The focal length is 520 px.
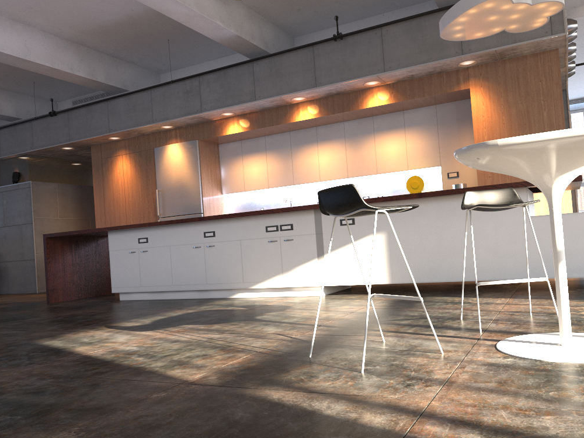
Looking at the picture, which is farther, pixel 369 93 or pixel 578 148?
pixel 369 93

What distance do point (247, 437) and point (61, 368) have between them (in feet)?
5.46

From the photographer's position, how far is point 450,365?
2195 millimetres

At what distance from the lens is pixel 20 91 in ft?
34.4

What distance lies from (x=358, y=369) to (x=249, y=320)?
1882 mm

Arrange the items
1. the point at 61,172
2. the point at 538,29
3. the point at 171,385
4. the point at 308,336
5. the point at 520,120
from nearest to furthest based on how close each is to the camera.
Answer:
the point at 171,385
the point at 308,336
the point at 538,29
the point at 520,120
the point at 61,172

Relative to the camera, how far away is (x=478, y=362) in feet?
7.23

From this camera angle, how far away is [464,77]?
676 cm

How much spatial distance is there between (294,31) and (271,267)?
4.45 metres

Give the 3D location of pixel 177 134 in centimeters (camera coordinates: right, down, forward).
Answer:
(-198, -147, 907)

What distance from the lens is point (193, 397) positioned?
2034mm

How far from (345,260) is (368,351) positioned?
2.68 metres

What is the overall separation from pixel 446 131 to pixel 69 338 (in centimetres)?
566

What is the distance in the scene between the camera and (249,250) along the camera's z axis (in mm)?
5832

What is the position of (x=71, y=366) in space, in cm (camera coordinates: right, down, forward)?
(-119, 80, 284)

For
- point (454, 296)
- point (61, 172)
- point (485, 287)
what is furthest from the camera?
point (61, 172)

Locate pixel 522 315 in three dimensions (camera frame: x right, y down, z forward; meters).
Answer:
(1.50, 0.62, 3.29)

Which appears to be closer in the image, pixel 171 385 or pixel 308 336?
pixel 171 385

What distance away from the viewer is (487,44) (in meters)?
6.15

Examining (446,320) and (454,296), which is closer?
(446,320)

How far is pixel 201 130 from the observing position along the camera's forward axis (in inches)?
347

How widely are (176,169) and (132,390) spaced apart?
7.07 m

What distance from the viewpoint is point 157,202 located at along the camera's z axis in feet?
30.1
